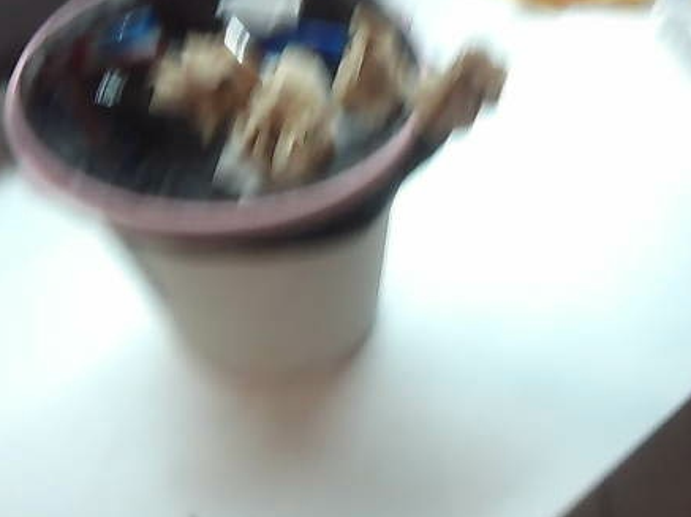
1. Need depth of the can seen at (253, 294) from the camera.
A. 0.681 m B. 0.455 m
B
2. What's the range from the camera to the surface at (101, 32)?
A. 0.730 m B. 0.464 m
B
3. Could you tell me how far apart the can seen at (253, 294) and the surface at (101, 32) really are?
A. 0.052 m B. 0.379 m C. 0.195 m D. 0.100 m
C
4. Need depth of the surface at (356, 132) from the camera.
A. 0.689 m B. 0.433 m
B
5. What distance is the surface at (471, 316) from the camera at?
A. 2.922 m B. 1.359 m C. 6.282 m D. 0.632 m
D
6. Figure out whether the surface at (566, 65) or the surface at (682, 392) is nearer the camera.
A. the surface at (682, 392) B. the surface at (566, 65)
A
